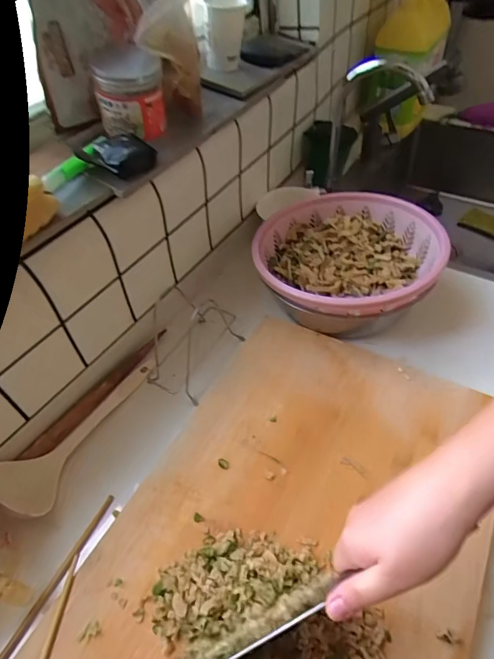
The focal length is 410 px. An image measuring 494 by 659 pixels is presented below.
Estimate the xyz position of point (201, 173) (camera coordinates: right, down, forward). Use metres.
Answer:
(-0.069, -0.234, 0.614)

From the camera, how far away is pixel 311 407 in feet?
1.802

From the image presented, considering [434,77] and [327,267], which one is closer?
[327,267]

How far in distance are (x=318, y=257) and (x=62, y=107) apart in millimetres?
421

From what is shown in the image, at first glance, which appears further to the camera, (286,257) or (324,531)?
(286,257)

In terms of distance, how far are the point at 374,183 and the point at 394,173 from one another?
0.192 feet

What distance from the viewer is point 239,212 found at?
0.750 metres

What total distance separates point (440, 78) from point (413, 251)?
344 mm

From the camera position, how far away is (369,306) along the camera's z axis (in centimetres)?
54.0

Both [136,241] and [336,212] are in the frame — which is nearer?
[136,241]

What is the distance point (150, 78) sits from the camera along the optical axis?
19.00 inches

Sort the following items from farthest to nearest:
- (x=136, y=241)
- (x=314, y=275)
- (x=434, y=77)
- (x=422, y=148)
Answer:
(x=422, y=148)
(x=434, y=77)
(x=314, y=275)
(x=136, y=241)

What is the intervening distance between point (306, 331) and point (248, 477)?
0.790 feet

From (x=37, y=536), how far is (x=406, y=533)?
40.8 centimetres

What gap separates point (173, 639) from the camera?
1.279 feet

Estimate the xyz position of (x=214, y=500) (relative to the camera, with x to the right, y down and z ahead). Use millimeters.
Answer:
(-38, 198, 476)

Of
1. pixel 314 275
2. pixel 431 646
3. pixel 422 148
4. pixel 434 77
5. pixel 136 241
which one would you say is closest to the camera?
pixel 431 646

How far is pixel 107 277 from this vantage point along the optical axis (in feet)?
2.021

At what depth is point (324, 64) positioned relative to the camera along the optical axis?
0.866 meters

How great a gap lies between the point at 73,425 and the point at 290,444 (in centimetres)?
30.1

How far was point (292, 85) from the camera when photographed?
0.715 meters

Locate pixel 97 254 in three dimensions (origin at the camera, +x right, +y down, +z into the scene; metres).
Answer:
(-0.217, -0.109, 0.596)

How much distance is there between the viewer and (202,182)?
62.9cm
